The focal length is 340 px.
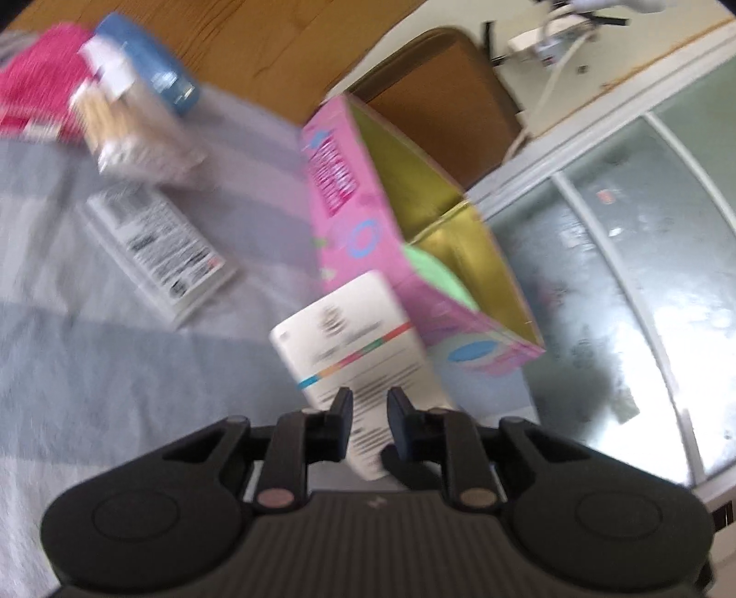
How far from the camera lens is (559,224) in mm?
580

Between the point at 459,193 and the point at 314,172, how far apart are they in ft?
1.00

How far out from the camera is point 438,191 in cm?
52.2

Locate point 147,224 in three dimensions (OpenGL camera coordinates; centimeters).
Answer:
(-11.6, 4.6, -14.0)

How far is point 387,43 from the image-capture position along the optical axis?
1.147 feet

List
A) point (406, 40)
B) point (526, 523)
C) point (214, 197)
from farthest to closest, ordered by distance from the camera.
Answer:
point (406, 40)
point (214, 197)
point (526, 523)

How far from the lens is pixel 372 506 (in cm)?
5.7

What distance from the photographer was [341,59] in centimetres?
35.7

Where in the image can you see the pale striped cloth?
[115,368]

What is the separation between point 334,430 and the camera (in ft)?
0.32

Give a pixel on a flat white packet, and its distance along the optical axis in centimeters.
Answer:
(354, 350), 16.6 centimeters

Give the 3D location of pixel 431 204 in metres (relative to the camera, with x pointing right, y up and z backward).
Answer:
(0.089, 0.183, -0.542)

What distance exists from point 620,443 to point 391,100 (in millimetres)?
674

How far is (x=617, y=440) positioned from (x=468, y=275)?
0.40 m

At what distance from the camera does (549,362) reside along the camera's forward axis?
57.3cm

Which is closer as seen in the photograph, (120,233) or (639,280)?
(120,233)

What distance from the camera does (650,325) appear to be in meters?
0.45

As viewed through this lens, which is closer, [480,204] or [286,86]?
[286,86]

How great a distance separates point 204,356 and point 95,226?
90mm
